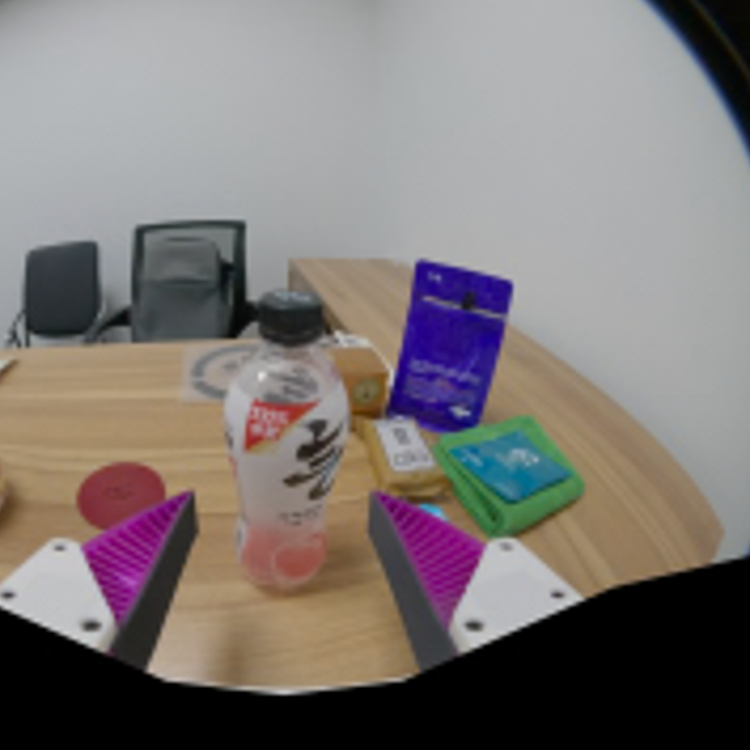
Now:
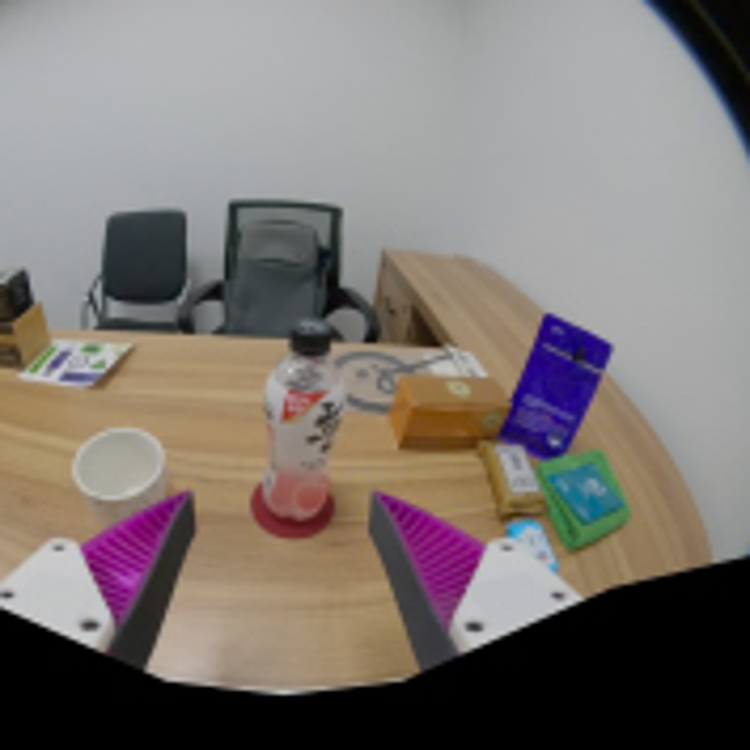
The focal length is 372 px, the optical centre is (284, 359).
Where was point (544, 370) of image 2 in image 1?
[430, 328]
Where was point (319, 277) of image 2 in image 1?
[224, 292]
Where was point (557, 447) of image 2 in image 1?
[465, 416]
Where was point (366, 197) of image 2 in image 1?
[276, 212]
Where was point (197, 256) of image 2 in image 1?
[111, 287]
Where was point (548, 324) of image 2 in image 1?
[423, 271]
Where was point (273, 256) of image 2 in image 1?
[175, 274]
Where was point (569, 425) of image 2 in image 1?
[477, 389]
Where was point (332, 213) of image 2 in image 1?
[236, 229]
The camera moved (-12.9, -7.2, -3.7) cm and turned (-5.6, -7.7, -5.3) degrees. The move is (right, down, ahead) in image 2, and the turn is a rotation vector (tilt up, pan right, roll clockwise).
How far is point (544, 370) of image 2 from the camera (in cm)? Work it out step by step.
In image 1: (430, 328)
Lens distortion: too large to triangulate
Depth by eye ≈ 41.5 cm
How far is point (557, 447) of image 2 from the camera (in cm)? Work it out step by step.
In image 1: (465, 416)
Lens distortion: too large to triangulate
Depth by eye ≈ 41.4 cm
